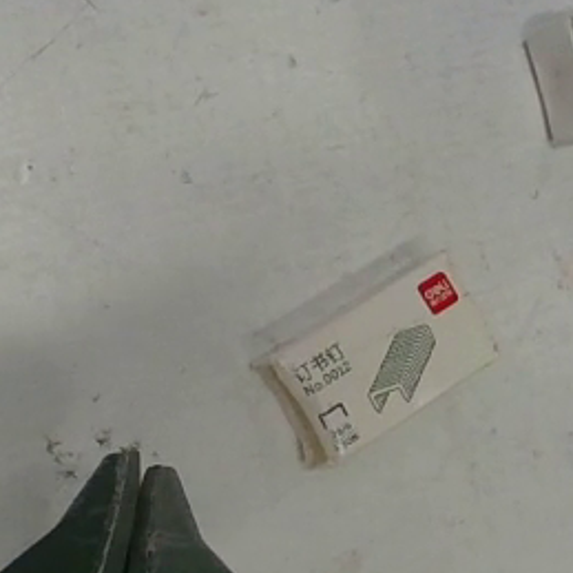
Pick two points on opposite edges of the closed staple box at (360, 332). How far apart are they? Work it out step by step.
Actual size ~ 3.8 cm
Endpoints: (333, 286), (411, 415)
Size in the image = sqrt((411 - 333)**2 + (415 - 286)**2) = 151 px
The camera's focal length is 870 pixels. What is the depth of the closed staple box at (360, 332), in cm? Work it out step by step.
Distance from the camera = focal length * actual size / size in the image = 870 * 3.8 / 151 = 21.9 cm
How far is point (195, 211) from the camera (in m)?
0.207
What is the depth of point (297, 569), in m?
0.222
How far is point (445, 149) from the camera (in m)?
0.225
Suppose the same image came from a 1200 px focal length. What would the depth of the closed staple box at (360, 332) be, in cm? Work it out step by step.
Distance from the camera = focal length * actual size / size in the image = 1200 * 3.8 / 151 = 30.2 cm
